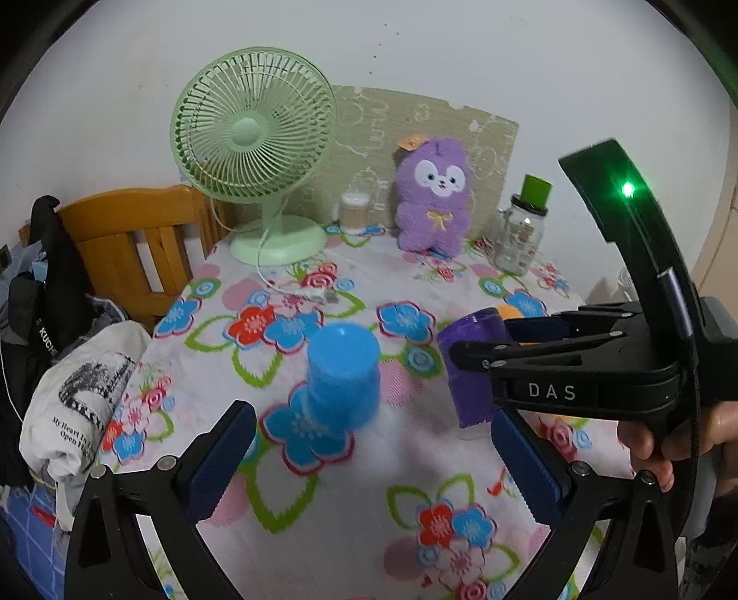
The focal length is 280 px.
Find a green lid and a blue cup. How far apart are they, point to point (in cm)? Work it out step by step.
Green lid: at (536, 190), depth ≈ 38.1 cm
Blue cup: at (344, 351), depth ≈ 20.1 cm
Offset in the image plane ≈ 38.2 cm
Depth offset = 38.1 − 20.1 = 18.0 cm
Straight-line distance = √(offset in the image plane² + depth offset²) = √(38.2² + 18.0²) = 42.2 cm
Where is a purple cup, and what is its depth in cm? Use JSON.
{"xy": [475, 407], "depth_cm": 17.7}
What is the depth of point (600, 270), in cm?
64.5
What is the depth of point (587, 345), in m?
0.101
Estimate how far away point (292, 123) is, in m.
0.258
